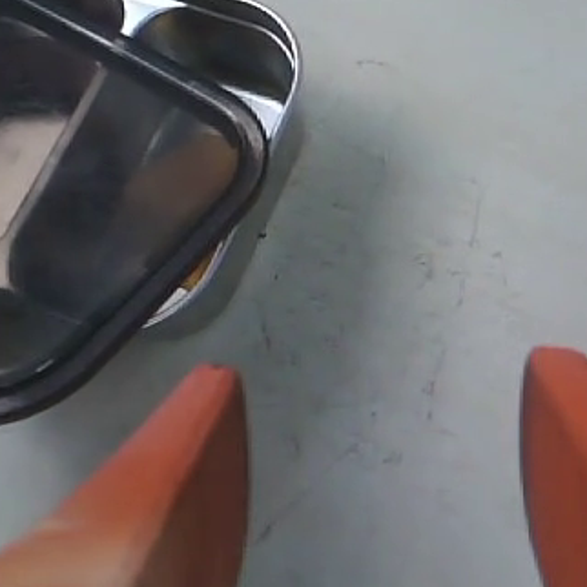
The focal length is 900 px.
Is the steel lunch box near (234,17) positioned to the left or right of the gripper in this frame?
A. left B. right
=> A
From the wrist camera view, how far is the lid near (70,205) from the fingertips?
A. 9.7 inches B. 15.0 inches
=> A
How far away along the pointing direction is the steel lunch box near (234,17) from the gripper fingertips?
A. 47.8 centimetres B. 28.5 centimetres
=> B
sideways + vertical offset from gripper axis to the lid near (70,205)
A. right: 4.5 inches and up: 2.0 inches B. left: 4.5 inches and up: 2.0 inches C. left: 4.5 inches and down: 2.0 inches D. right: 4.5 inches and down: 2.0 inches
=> C
